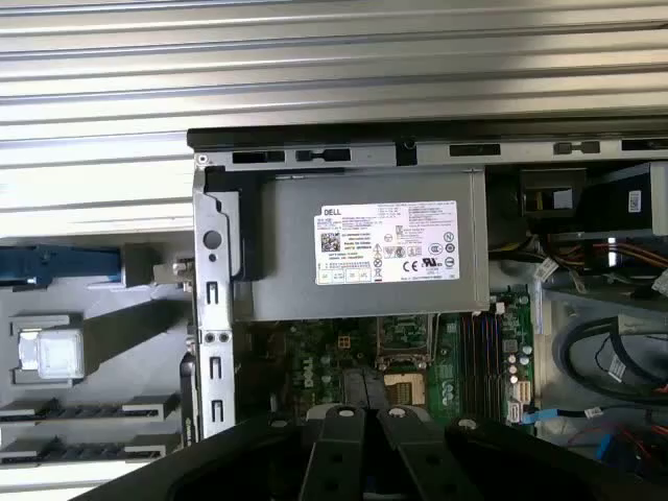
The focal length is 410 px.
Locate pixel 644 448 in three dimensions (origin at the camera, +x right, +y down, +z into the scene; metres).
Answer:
(0.266, 0.165, 0.350)

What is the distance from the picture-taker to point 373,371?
0.37m

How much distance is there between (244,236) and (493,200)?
0.26 meters

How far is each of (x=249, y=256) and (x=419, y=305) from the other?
3.71 inches

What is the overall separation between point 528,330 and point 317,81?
29.6 cm

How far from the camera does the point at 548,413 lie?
0.35m

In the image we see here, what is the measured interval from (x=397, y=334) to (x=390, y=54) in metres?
0.26

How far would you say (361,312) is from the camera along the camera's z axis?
0.736ft

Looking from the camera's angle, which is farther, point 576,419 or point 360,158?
point 576,419

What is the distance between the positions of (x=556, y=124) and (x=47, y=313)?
42.2cm

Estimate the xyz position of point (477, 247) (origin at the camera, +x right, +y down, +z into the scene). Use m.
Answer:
(0.078, -0.004, 0.224)

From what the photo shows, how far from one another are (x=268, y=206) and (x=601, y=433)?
37.7cm

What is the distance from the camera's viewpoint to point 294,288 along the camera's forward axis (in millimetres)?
223

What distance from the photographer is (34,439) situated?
36.7cm

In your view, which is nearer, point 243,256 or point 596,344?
point 243,256

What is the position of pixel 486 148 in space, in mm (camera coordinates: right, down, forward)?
(79, -56, 214)

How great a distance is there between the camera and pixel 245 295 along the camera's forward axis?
222 mm

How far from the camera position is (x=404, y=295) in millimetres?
224

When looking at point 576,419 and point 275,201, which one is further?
point 576,419

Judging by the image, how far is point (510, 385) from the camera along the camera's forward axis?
0.36 m

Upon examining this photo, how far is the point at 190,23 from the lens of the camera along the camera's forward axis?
1.230 feet
